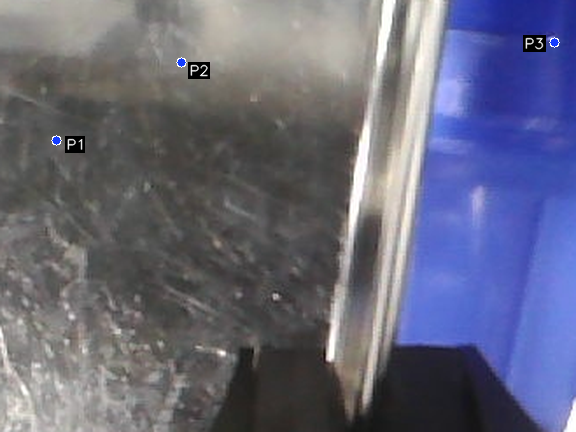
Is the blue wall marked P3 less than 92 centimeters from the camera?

Yes

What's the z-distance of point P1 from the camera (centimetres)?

About 19.9 centimeters

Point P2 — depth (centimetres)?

About 19.7 centimeters

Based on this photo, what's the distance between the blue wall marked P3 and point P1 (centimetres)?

About 42.5 centimeters

